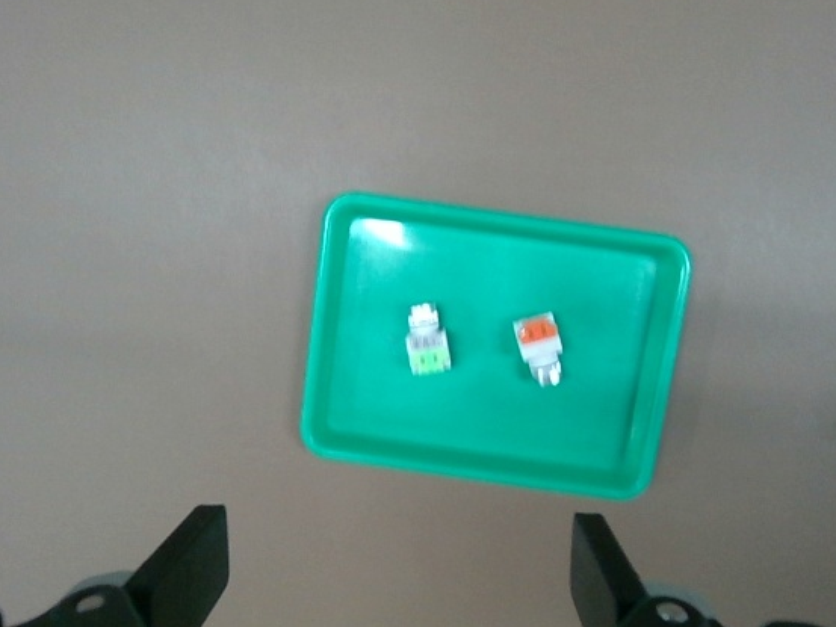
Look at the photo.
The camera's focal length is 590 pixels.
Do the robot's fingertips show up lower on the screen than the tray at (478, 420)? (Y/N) Y
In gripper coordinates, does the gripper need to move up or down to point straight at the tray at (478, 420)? down
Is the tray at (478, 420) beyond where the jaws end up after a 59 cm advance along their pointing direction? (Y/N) N
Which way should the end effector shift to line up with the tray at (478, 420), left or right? right
